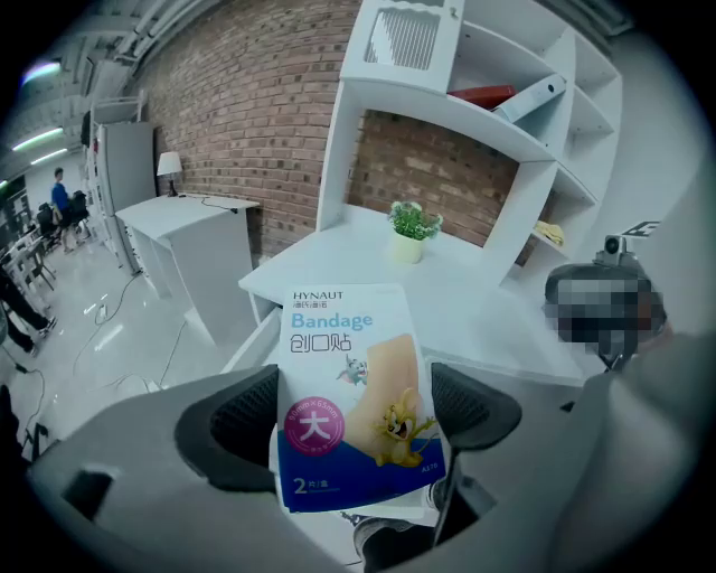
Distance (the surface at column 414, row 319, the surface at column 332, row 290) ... 27.1 centimetres
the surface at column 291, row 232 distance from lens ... 97.6 centimetres
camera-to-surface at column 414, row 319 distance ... 32.9 centimetres
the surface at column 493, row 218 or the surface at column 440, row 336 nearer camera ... the surface at column 440, row 336
